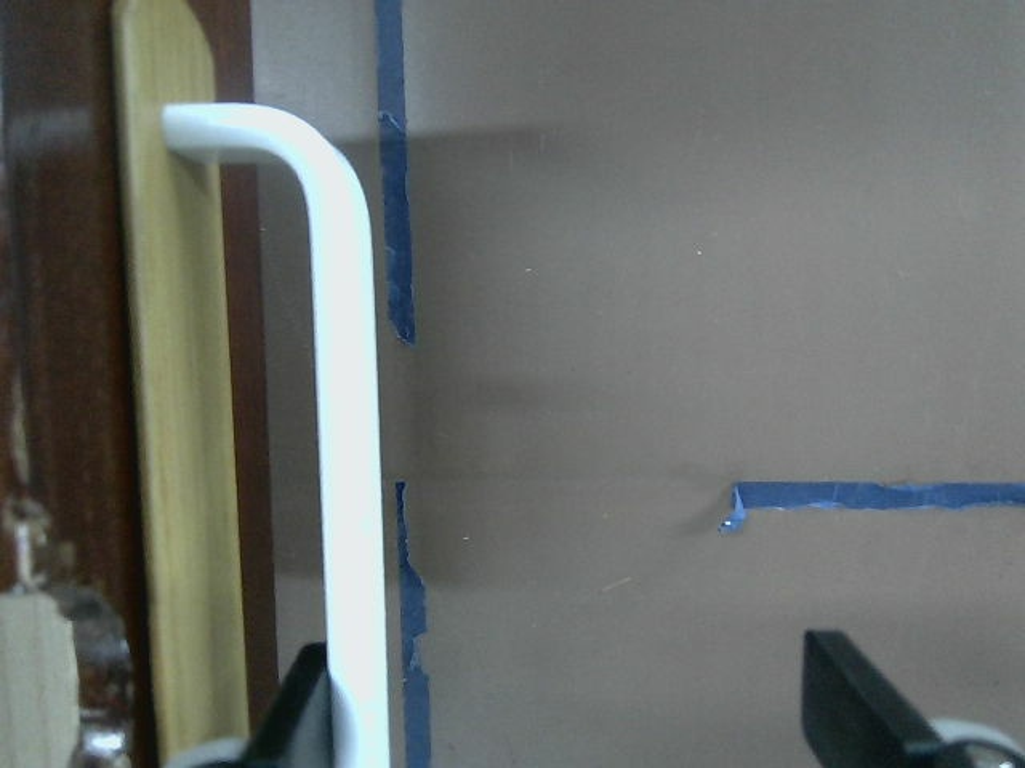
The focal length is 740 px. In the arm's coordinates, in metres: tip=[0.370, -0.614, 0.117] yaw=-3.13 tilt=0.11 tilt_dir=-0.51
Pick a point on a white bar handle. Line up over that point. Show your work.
White bar handle: pixel (200, 132)
Where the gripper would land: (579, 528)
Error right in the picture ≈ -0.065 m
Error up in the picture ≈ 0.108 m
Picture right, in the arm's axes = (cos(yaw), sin(yaw)) = (cos(-3.13), sin(-3.13)) = (-1.000, -0.012)
Picture up, in the arm's axes = (-sin(yaw), cos(yaw)) = (0.012, -1.000)
Move = error right * picture right + error up * picture up = -0.065 * (-1.000, -0.012) + 0.108 * (0.012, -1.000) = (0.066, -0.107) m
Target = tip + move = (0.370, -0.614) + (0.066, -0.107) = (0.436, -0.721) m
Distance to move = sqrt(0.066^2 + (-0.107)^2) = 0.126 m
Lined up before moving (within 0.02 m)? 0.126 >= 0.02, so no
